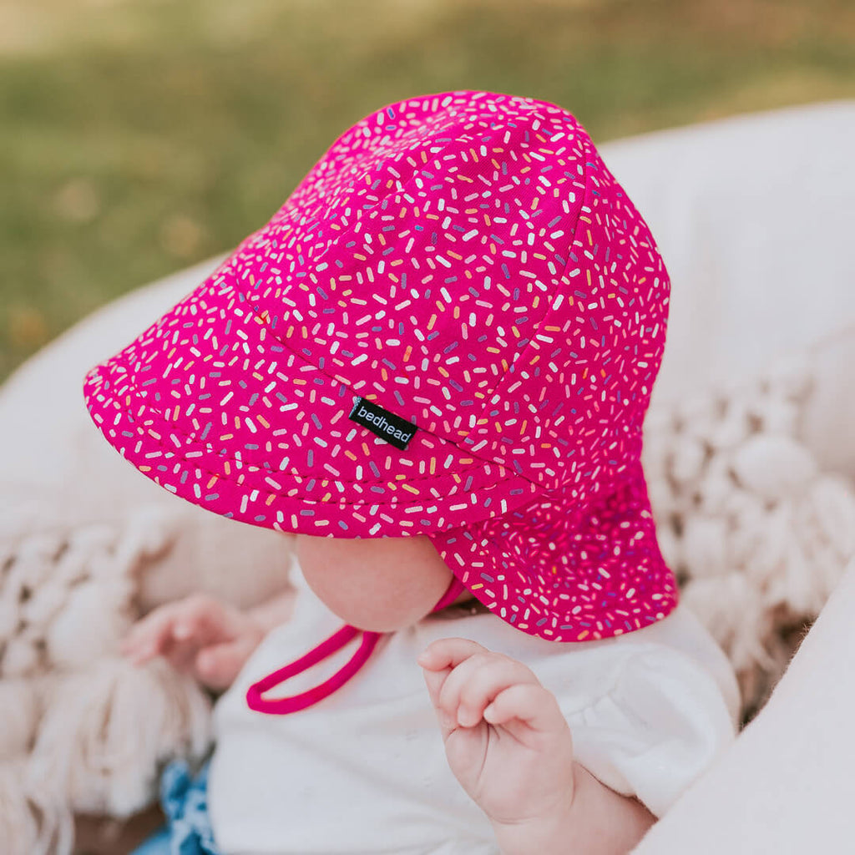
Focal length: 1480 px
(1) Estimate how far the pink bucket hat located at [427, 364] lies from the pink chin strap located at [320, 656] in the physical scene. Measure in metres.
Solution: 0.191
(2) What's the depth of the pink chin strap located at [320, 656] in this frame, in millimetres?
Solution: 658
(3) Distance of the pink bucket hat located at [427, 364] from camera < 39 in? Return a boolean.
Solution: True
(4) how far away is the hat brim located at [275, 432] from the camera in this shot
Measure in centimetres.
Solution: 52.8
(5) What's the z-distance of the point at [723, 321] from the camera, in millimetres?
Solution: 748
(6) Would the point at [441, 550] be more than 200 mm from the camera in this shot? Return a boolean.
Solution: True
